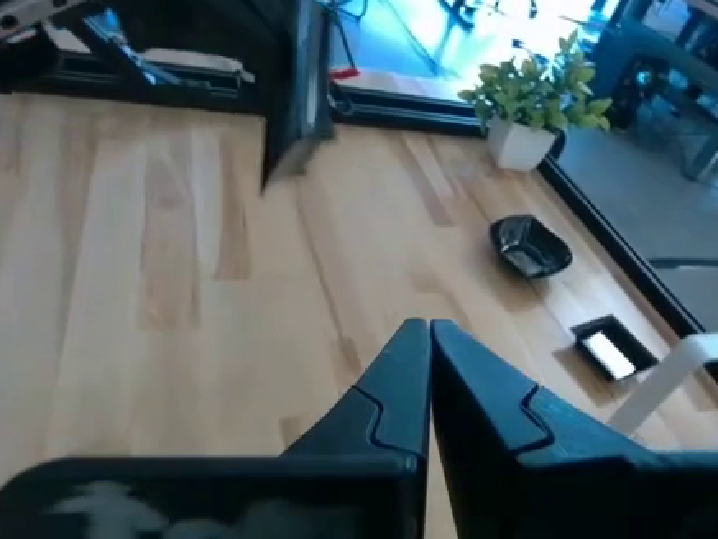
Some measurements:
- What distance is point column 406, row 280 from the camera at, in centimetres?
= 48.3
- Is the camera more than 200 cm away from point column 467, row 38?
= yes
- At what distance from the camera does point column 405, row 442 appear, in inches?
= 2.4
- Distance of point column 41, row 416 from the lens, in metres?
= 0.320
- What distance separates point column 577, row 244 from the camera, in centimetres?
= 59.9
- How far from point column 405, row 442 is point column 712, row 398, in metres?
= 0.514
